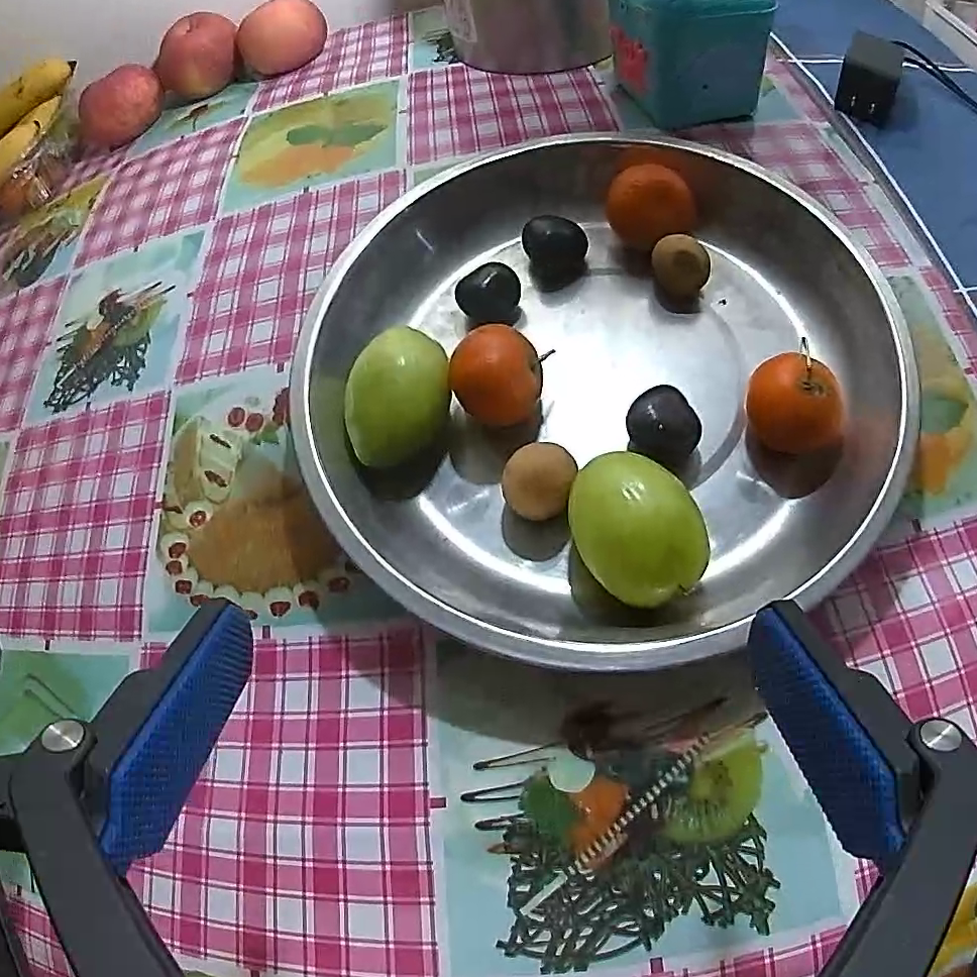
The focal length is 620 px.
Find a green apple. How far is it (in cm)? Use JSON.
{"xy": [641, 537], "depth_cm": 17.3}
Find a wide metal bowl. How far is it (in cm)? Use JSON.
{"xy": [434, 532], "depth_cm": 21.9}
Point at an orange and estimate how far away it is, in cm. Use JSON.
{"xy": [647, 200], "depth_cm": 24.6}
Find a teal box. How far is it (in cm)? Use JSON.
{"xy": [686, 35], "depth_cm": 25.8}
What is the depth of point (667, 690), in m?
0.177
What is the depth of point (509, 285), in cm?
25.1
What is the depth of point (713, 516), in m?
0.208
